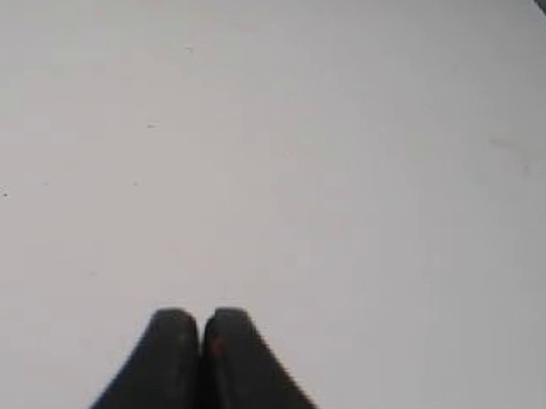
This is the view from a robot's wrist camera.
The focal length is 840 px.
Of point x=162, y=87 and point x=294, y=12, is the latter farther from the camera?
a: Yes
b: No
a

What's the camera depth reading for point x=145, y=0?
a: 367.9 centimeters
b: 208.5 centimeters
c: 118.1 centimeters
d: 66.9 centimeters
d

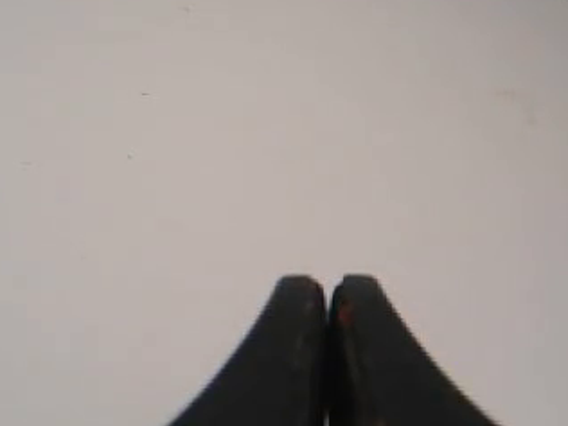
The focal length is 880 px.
Of point x=33, y=45 and point x=106, y=322, is the latter farther from the camera?
a: Yes
b: No
b

What's the camera depth reading for point x=342, y=232?
a: 60.3 centimeters
b: 40.9 centimeters
b

